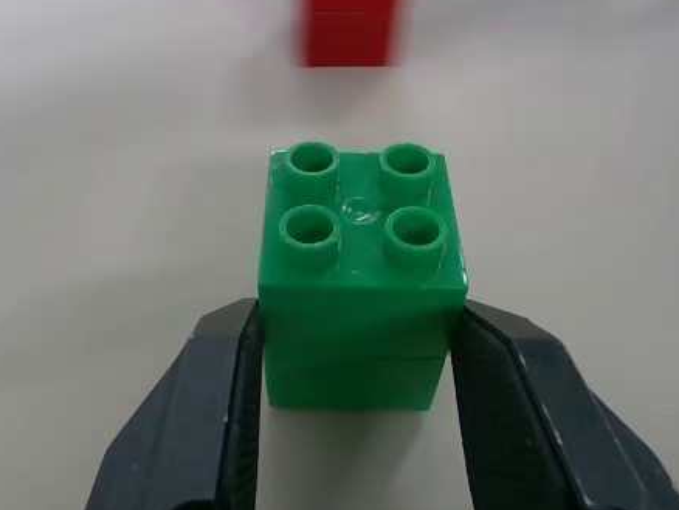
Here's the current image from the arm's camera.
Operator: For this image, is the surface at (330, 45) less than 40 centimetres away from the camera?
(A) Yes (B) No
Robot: A
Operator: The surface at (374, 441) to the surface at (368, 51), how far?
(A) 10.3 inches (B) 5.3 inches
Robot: B
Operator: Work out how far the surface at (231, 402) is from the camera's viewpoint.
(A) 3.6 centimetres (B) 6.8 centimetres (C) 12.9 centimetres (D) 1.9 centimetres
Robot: B
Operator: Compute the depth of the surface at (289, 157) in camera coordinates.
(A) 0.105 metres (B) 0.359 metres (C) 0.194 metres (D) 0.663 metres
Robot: A
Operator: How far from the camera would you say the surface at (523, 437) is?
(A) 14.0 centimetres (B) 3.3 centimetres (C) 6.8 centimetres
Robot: C
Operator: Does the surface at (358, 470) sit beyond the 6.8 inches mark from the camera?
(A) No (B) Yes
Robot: A
